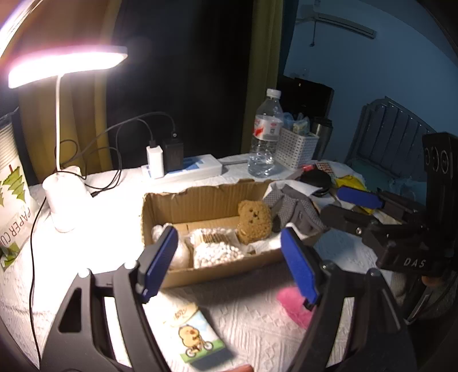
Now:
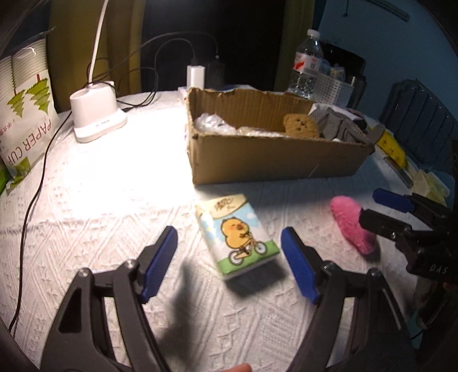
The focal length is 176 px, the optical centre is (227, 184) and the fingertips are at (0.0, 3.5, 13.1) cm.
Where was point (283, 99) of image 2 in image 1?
[236, 188]
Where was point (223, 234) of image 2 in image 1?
[180, 337]
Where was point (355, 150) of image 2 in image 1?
[306, 240]
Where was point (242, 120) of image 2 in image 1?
[198, 213]
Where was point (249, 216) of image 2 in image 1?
[199, 323]
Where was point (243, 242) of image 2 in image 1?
[195, 343]
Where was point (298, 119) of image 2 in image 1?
[252, 209]
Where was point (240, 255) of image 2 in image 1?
[193, 351]
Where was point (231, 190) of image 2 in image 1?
[188, 292]
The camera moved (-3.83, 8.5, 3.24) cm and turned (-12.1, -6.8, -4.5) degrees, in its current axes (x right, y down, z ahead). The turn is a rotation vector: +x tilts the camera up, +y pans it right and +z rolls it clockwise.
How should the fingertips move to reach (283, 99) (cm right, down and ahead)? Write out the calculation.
Same point in image 1: (236, 188)
Lens distortion: too large to triangulate
Estimated depth ≈ 24.9 cm
Right of the camera ≈ 9.0 cm
Down from the camera ≈ -13.8 cm
Offset = (right, down, depth) − fingertips = (9.0, -13.8, 24.9) − (0.0, 3.5, 13.1) = (9.0, -17.3, 11.8) cm
If I closed now, would that point be between the fingertips? no
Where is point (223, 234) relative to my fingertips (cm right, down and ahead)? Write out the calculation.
Same point in image 1: (180, 337)
Lens distortion: too large to triangulate
Estimated depth ≈ 12.2 cm
Right of the camera = (x − centre x) × depth / focal length = (223 − 227) × 12.2 / 176 = -0.3 cm
Down from the camera = (y − centre y) × depth / focal length = (234 − 184) × 12.2 / 176 = 3.5 cm
Offset = (right, down, depth) − fingertips = (-0.3, 3.5, 12.2) − (0.0, 3.5, 13.1) = (-0.3, 0.0, -0.9) cm
If I closed now, would that point be between the fingertips? yes
